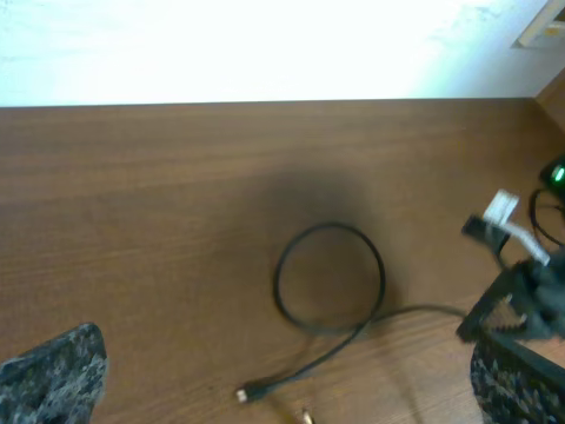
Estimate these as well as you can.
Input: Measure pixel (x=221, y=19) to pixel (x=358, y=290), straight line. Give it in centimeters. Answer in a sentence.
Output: The vector from pixel (x=221, y=19) to pixel (x=358, y=290) has a length of 38.5 centimeters.
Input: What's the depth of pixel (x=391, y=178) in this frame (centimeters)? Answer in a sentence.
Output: Measured from the camera, pixel (x=391, y=178) is 61.0 centimeters away.
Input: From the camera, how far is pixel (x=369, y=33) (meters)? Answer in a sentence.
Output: The range from the camera to pixel (x=369, y=33) is 0.588 meters.
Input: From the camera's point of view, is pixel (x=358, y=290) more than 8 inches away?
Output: yes
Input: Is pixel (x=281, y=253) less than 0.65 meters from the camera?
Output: yes
